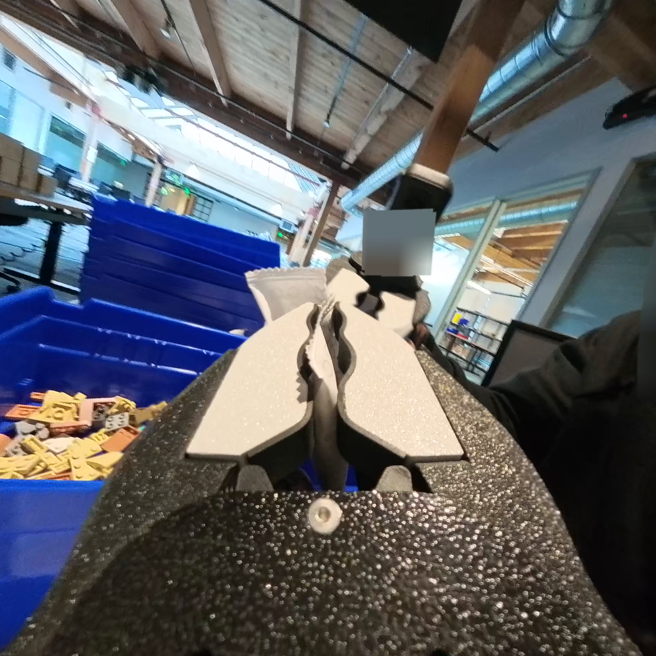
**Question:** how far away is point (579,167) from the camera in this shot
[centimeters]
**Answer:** 211.0 cm

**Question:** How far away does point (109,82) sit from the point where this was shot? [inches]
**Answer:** 196.2 in

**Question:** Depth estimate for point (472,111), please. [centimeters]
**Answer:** 153.5 cm

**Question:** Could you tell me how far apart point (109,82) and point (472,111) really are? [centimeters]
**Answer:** 670.9 cm

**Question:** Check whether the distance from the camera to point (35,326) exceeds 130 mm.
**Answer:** yep

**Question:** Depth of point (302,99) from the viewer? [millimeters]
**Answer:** 4472 mm

